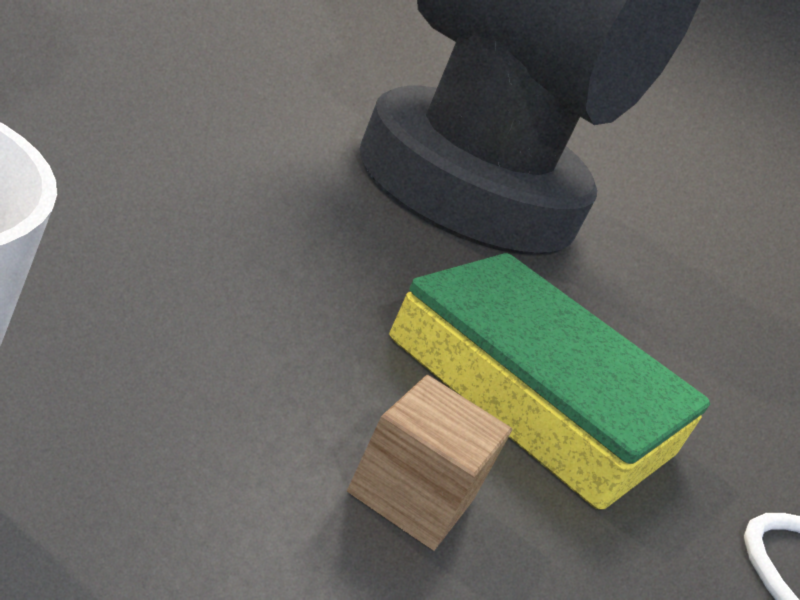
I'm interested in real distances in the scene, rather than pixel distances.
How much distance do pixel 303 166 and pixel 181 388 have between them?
209mm

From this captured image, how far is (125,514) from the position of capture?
0.897ft

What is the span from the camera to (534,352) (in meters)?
0.373

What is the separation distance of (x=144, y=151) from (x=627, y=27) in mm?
232

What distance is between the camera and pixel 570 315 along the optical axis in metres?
0.411

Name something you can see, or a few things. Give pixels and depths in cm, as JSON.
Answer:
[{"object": "cube", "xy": [428, 460], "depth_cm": 29.6}]

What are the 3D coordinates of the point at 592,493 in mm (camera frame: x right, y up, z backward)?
(69, -69, -353)

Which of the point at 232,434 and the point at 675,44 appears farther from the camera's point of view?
the point at 675,44

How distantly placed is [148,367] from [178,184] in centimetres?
13.7

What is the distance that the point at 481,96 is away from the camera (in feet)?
1.639

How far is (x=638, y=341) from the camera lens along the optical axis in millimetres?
483

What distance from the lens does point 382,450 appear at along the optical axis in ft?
0.991

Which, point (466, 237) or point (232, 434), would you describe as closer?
point (232, 434)

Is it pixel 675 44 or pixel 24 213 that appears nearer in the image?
pixel 24 213

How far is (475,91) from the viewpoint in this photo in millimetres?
501

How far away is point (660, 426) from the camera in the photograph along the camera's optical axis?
0.361 metres

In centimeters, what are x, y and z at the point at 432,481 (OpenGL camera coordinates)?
(1.0, -5.5, -29.7)

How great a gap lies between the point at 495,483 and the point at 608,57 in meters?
0.220
